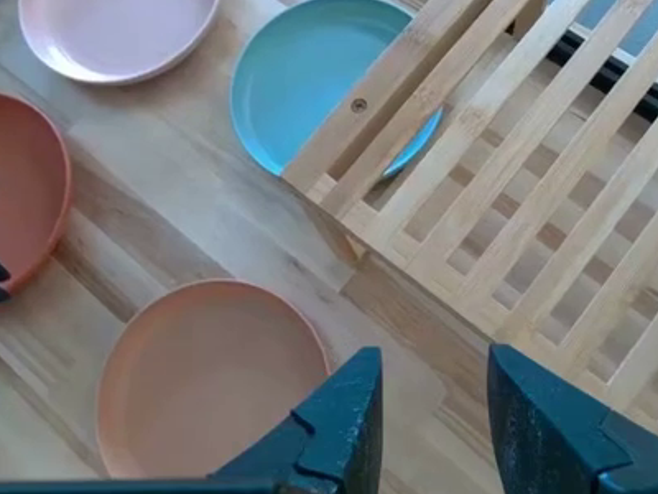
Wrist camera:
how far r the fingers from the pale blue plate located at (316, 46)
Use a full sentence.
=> The pale blue plate located at (316, 46) sits 450 mm from the gripper's fingertips.
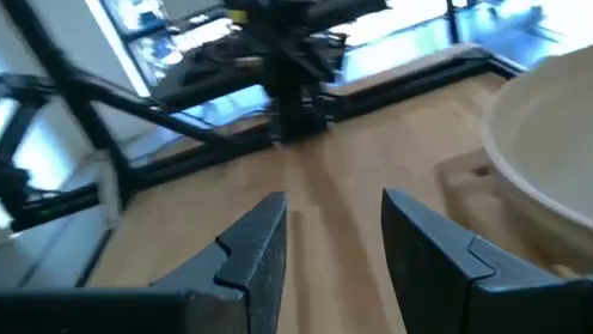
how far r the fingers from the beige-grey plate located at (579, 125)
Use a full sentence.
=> The beige-grey plate located at (579, 125) sits 213 mm from the gripper's fingertips.
